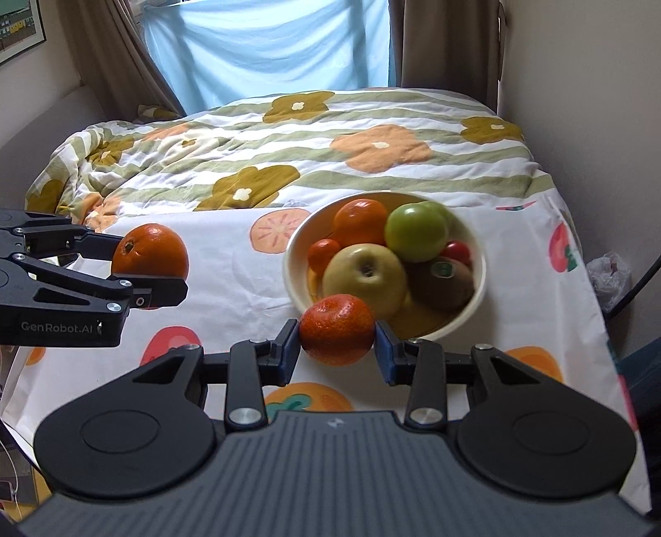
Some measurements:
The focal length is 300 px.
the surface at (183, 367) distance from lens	7.6 centimetres.
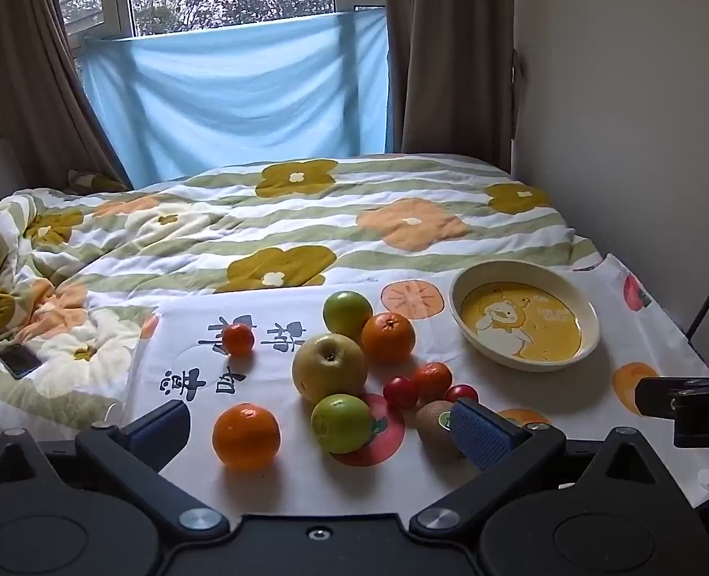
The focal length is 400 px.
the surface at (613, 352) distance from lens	44.0 centimetres.
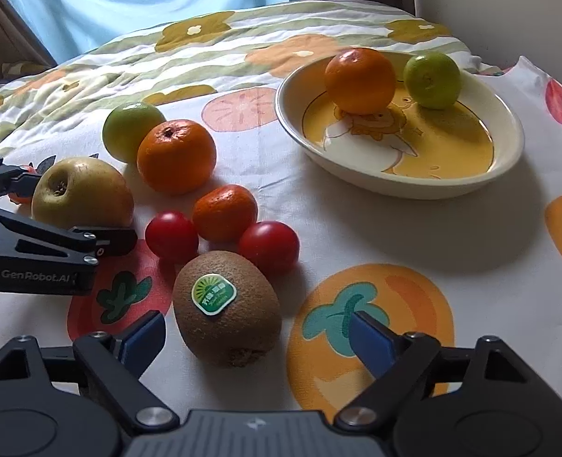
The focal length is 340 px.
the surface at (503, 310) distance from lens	16.6 centimetres.
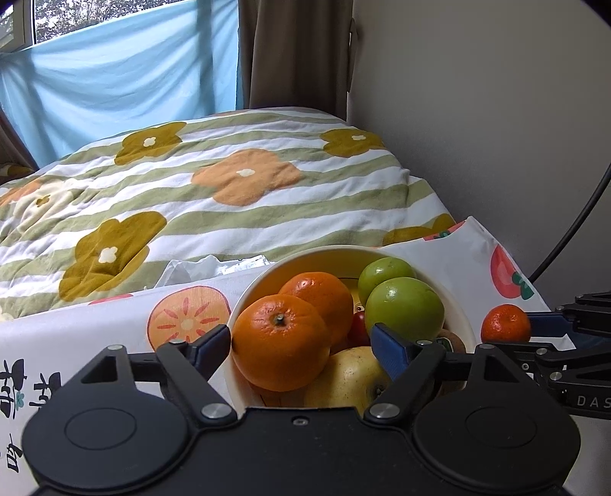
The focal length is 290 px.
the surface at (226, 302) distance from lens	25.8 centimetres.
